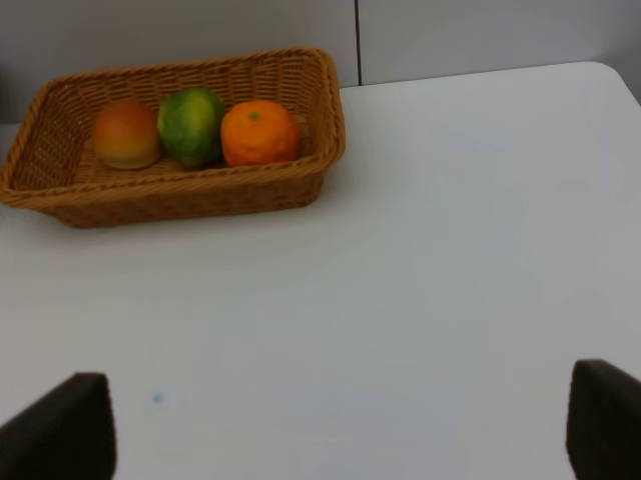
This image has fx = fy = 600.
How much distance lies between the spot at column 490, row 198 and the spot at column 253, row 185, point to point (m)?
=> Approx. 0.207 metres.
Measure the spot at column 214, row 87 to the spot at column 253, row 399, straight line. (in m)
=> Approx. 0.344 metres.
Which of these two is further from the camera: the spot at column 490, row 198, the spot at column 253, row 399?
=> The spot at column 490, row 198.
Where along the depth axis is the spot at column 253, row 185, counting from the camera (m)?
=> Approx. 0.497 metres.
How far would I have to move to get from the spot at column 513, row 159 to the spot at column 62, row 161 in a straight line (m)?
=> Approx. 0.430 metres.
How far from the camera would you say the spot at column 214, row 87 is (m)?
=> Approx. 0.623 metres.
